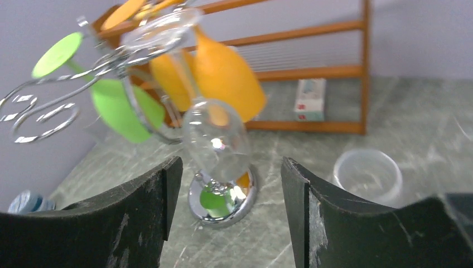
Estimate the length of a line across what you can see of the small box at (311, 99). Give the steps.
Actual size ≈ 5.7 cm
Opposite edges: (295, 99), (324, 100)
Apparent size = sqrt((324 - 295)^2 + (100 - 99)^2) = 29 px
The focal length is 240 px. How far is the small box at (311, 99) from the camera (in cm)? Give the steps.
Depth = focal length * actual size / apparent size = 240 * 5.7 / 29 = 47.2 cm
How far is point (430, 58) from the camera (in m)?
0.464
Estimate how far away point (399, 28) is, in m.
0.451
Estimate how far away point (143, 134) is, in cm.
40.2
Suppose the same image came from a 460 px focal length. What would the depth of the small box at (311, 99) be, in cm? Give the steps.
Depth = focal length * actual size / apparent size = 460 * 5.7 / 29 = 90.4 cm
